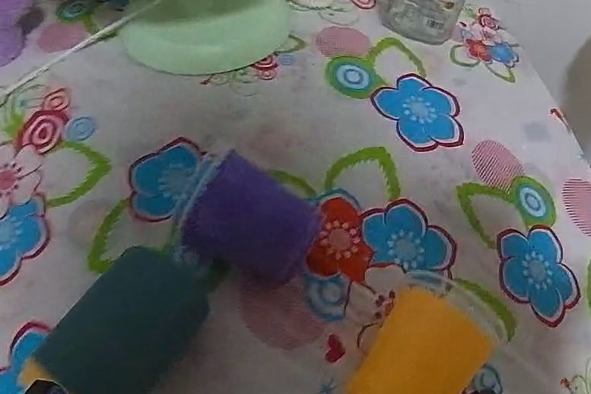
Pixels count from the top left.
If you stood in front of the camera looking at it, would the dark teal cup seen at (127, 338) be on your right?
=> yes
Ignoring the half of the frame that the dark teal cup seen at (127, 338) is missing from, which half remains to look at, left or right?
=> left
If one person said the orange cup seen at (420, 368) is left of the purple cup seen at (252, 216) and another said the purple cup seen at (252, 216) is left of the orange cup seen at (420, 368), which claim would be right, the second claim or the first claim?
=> the second claim
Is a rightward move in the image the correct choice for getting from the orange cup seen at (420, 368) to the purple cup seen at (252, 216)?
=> no
